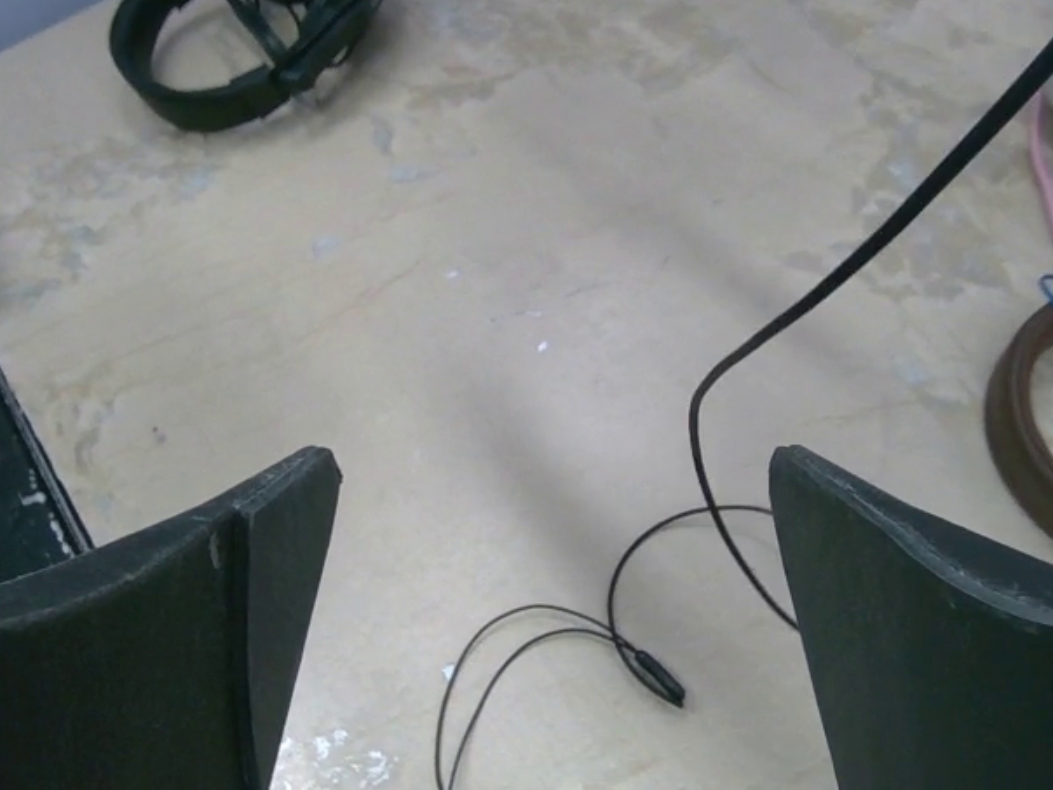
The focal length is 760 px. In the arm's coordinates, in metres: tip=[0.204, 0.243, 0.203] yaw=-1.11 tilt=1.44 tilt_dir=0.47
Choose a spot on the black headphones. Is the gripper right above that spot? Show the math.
Black headphones: pixel (229, 102)
Where the gripper would land: (600, 660)
Offset right in the image ≈ -0.221 m
Offset up in the image ≈ 0.329 m
Image right, in the arm's axes = (cos(yaw), sin(yaw)) = (cos(-1.11), sin(-1.11)) = (0.445, -0.896)
Image up, in the arm's axes = (-sin(yaw), cos(yaw)) = (0.896, 0.445)
Move = offset right · image right + offset up · image up = -0.221 · (0.445, -0.896) + 0.329 · (0.896, 0.445) = (0.196, 0.344) m
New position = tip + move = (0.204, 0.243) + (0.196, 0.344) = (0.400, 0.587) m
Length of the move = √(0.196² + 0.344²) = 0.396 m
Lined up (within 0.02 m)? 0.396 ≥ 0.02, so no
